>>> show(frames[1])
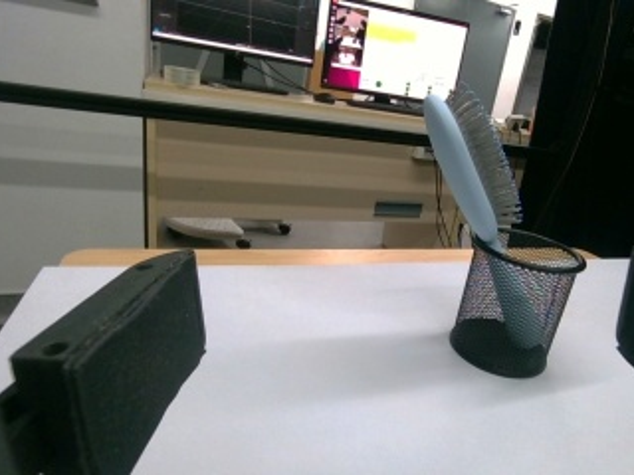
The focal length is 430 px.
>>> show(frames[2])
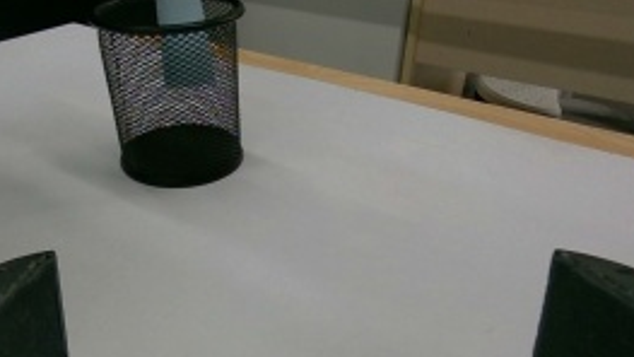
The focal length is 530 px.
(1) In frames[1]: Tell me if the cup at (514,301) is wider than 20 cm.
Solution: nope
